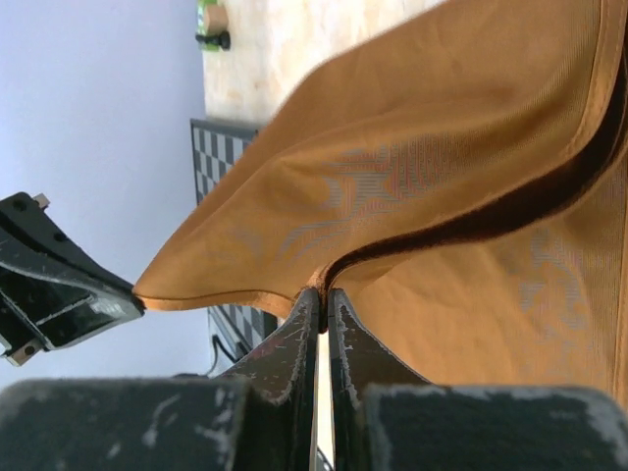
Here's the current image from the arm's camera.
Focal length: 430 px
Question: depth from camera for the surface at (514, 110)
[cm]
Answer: ~19.0 centimetres

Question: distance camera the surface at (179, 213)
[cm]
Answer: ~80.6 centimetres

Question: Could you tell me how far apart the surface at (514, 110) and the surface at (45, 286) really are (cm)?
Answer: ~29.8 centimetres

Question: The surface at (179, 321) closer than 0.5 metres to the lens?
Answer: nope

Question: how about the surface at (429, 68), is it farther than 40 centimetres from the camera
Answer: nope

